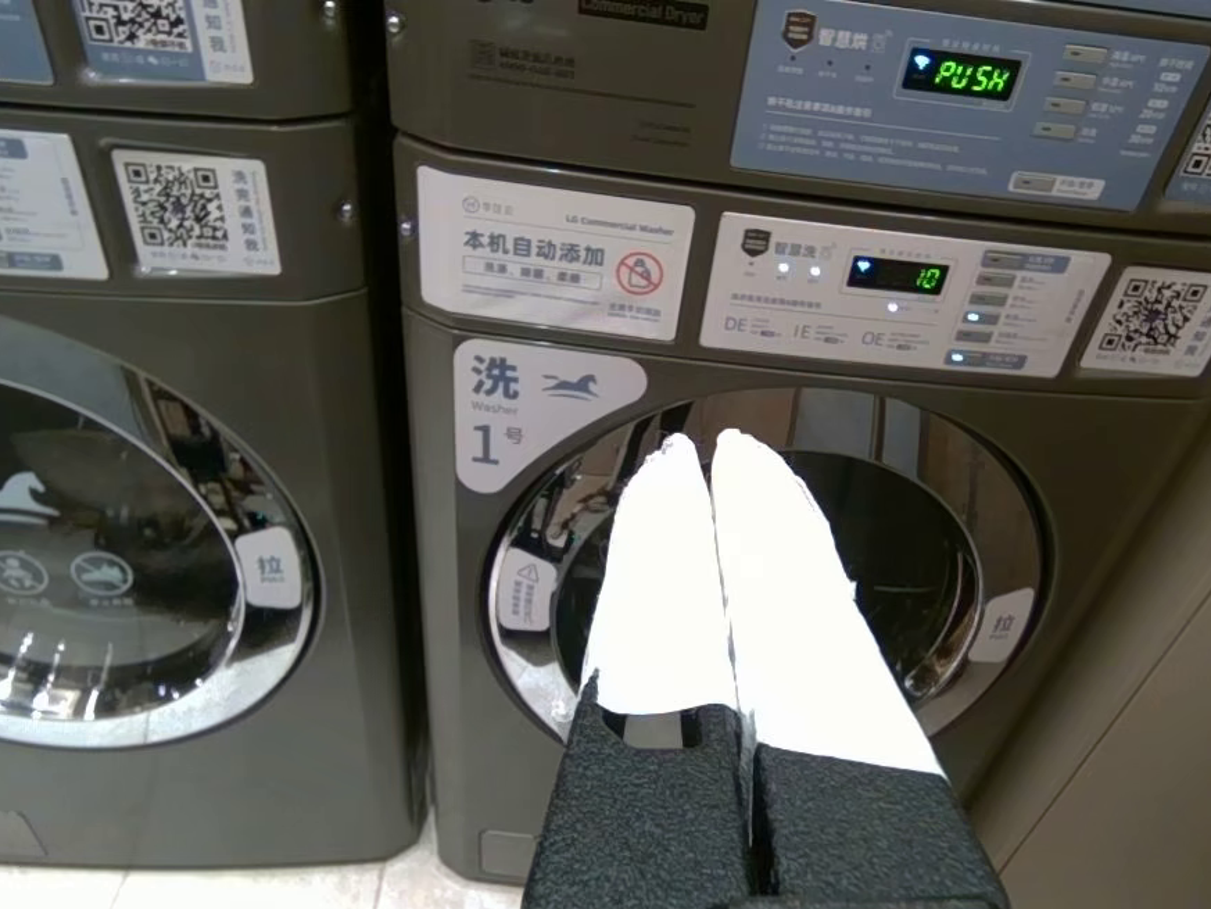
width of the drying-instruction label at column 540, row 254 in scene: 0.099 m
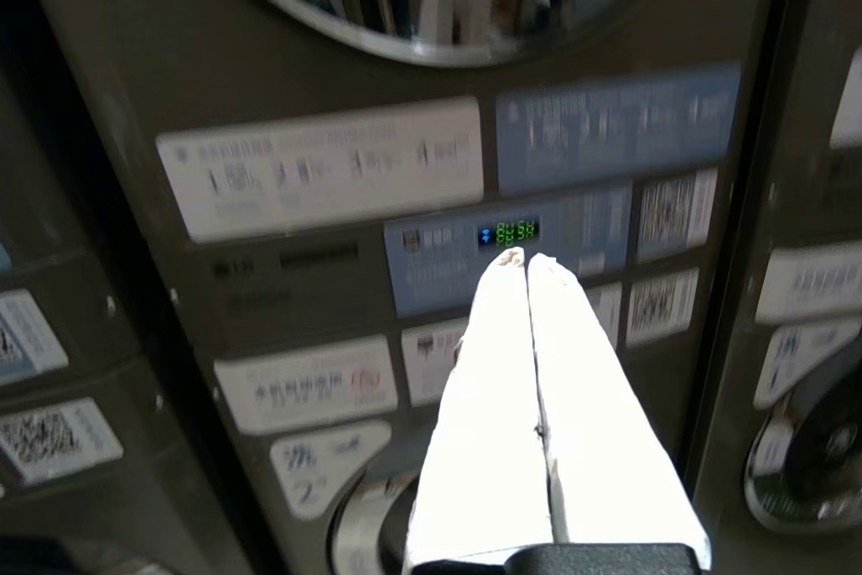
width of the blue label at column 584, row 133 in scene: 0.099 m
